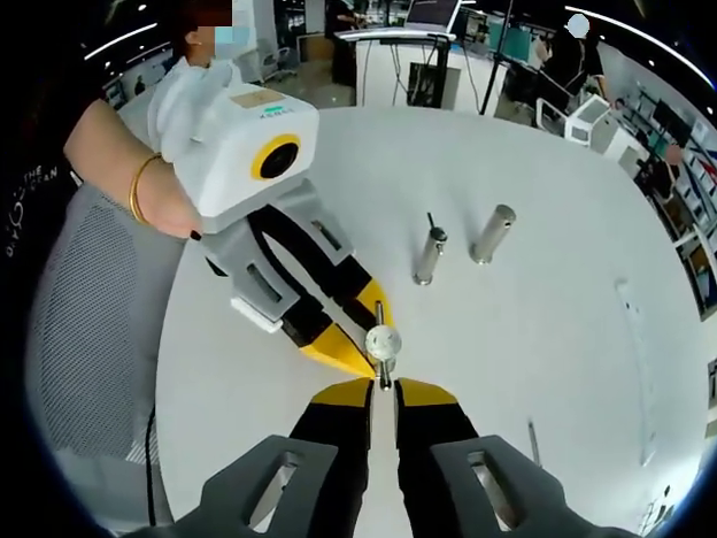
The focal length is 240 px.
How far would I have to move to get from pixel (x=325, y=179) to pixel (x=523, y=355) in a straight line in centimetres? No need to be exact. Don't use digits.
Twenty-nine centimetres
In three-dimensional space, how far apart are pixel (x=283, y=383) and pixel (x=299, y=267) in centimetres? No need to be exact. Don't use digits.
Eleven centimetres
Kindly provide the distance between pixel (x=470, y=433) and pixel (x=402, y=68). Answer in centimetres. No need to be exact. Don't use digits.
One hundred ninety-eight centimetres
